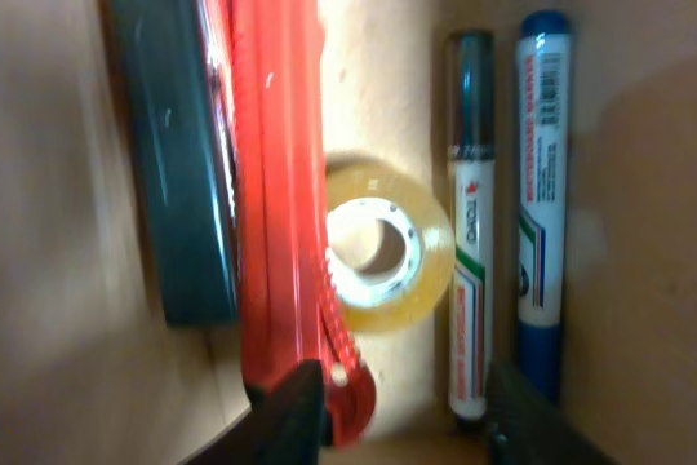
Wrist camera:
**Compute the x-y correction (tool frame, no approach) needed to point the gripper at the blue-capped whiteboard marker at column 542, row 51. (Unit: centimetres) Use signs: + is right and down.**
(4.5, -6.6)

**Work out how far left or right the yellow tape roll is from the claw. (Unit: centimetres) Count right as positive.**
-0.2

**Distance of the yellow tape roll from the lens (centimetres)?**
14.2

